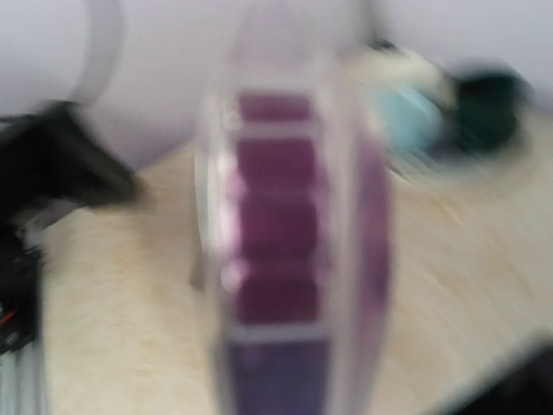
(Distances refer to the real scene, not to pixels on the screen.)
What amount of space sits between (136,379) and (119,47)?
0.538 metres

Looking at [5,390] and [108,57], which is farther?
[108,57]

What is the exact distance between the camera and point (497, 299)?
0.356 meters

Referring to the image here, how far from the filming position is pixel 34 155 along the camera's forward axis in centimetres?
22.9

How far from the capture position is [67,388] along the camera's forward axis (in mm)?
454

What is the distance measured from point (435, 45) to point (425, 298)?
49.8cm

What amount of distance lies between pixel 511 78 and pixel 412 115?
0.134 metres

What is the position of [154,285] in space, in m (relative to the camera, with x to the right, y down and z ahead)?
(-0.146, 0.096, 0.531)

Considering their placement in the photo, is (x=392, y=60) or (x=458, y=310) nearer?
(x=458, y=310)

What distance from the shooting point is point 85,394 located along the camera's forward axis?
1.443ft

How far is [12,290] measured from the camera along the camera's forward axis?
612 mm

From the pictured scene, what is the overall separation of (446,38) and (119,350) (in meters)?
0.661

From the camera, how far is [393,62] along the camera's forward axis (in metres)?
0.510

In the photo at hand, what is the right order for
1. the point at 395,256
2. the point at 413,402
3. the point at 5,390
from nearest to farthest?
the point at 413,402 → the point at 395,256 → the point at 5,390

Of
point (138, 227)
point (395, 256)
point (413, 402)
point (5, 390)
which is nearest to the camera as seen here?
point (413, 402)

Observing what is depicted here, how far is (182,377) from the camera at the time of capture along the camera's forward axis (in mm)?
416

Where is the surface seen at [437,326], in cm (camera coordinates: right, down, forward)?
(14.3, 10.2, 36.0)

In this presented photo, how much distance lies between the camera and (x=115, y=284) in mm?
558

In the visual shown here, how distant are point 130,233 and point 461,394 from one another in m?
0.496

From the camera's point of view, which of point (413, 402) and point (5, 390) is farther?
point (5, 390)

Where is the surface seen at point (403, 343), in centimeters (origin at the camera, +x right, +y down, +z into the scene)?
(11.3, 11.6, 36.0)

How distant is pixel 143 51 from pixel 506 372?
704 mm

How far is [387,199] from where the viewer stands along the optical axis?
1.632 ft
